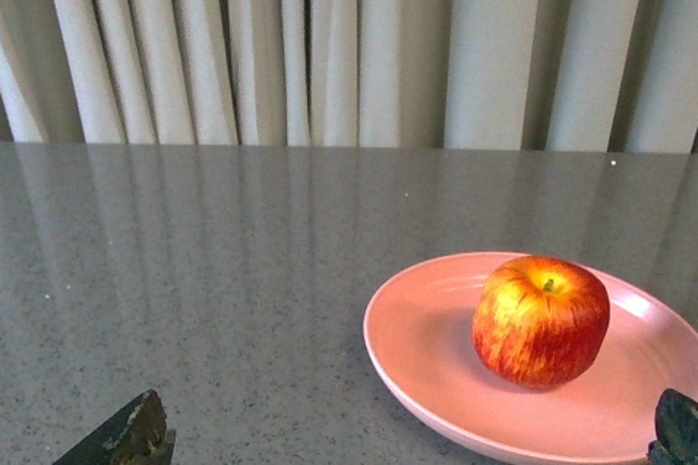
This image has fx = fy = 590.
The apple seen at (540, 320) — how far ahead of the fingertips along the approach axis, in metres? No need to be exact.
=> Approximately 0.16m.
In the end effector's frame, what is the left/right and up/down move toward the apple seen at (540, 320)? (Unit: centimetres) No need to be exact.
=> Right: 9cm; down: 10cm.
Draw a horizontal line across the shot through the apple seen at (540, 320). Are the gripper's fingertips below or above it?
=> Below.
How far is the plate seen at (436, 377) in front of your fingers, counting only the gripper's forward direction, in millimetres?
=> Approximately 186mm.
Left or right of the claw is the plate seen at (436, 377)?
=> Right.
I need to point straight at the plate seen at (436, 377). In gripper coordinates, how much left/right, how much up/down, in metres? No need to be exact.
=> Right: 0.04m; down: 0.15m.
